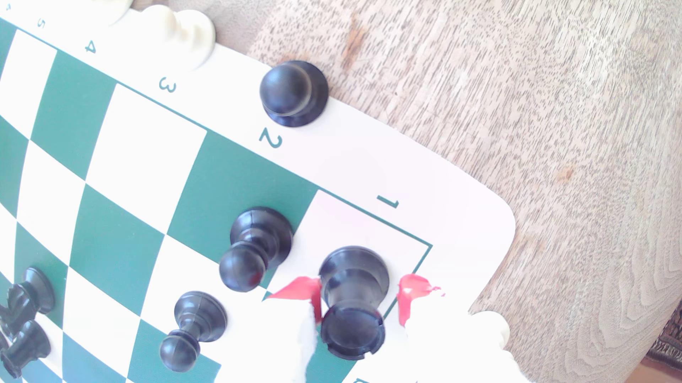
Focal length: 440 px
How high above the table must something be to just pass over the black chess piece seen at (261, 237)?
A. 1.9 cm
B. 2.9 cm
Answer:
B
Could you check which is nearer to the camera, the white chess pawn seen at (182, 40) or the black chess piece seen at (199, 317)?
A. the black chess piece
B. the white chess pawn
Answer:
B
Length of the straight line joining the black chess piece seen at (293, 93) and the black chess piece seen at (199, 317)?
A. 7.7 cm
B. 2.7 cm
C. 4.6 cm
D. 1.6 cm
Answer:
A
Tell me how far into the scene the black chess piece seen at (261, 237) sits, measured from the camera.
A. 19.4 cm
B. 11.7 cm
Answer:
B
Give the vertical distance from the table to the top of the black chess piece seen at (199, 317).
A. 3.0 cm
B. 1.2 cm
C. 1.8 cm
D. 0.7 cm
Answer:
A
